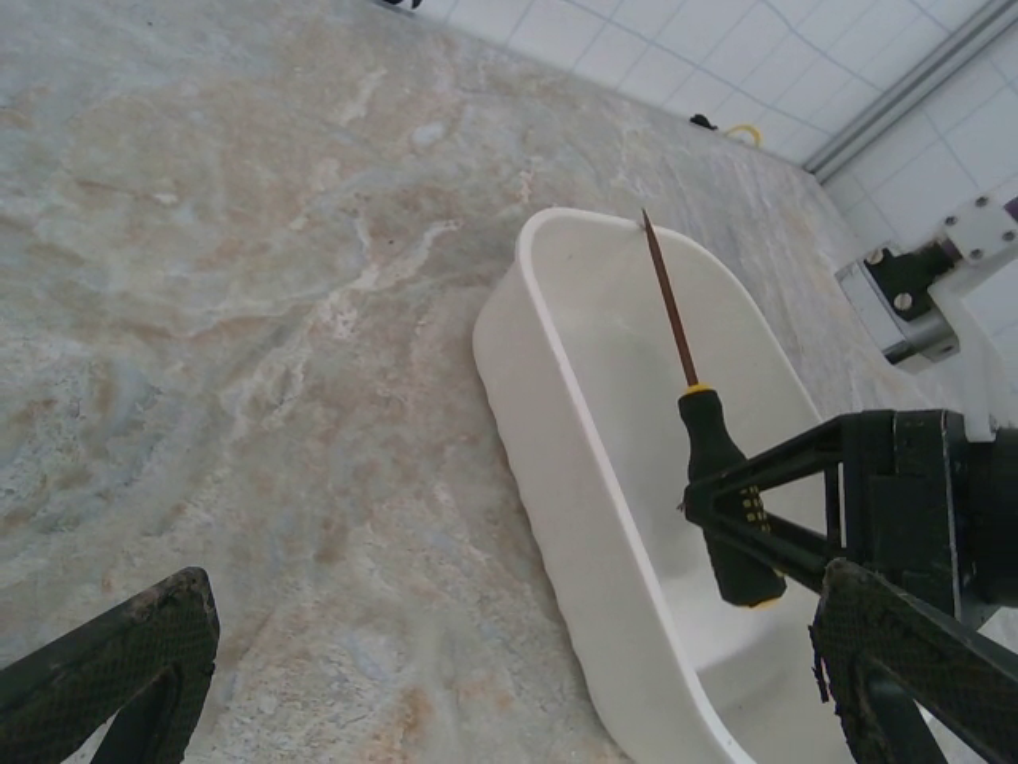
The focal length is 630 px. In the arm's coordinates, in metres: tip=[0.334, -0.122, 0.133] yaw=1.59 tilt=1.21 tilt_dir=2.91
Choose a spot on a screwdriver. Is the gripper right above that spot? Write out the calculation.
Screwdriver: at (748, 584)
Where the gripper would land: (281, 723)
Offset right in the image: about 0.163 m
Offset up in the image: about 0.056 m
Image right, in the arm's axes = (cos(yaw), sin(yaw)) = (cos(1.59), sin(1.59)) = (-0.019, 1.000)
Image up, in the arm's axes = (-sin(yaw), cos(yaw)) = (-1.000, -0.019)
Move = offset right * image right + offset up * image up = 0.163 * (-0.019, 1.000) + 0.056 * (-1.000, -0.019) = (-0.059, 0.162) m
New position = tip + move = (0.334, -0.122) + (-0.059, 0.162) = (0.275, 0.040) m
Distance to move = sqrt((-0.059)^2 + 0.162^2) = 0.172 m
Lined up (within 0.02 m)? 0.172 >= 0.02, so no
